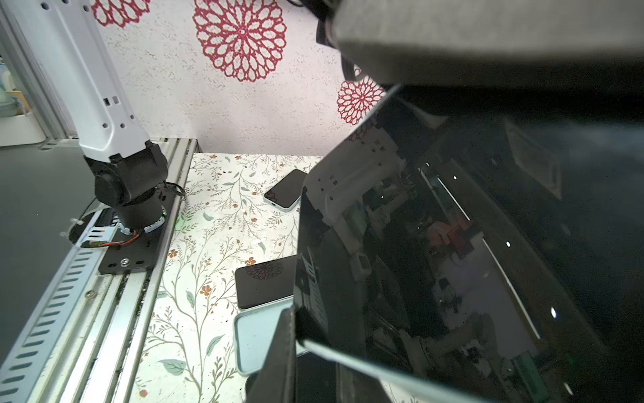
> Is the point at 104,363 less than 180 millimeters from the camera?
No
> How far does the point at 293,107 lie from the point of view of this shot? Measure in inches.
26.9 inches
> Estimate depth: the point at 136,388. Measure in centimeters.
25.5 centimeters
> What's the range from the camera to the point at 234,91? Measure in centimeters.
61.4 centimeters
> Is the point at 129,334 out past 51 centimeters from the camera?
No
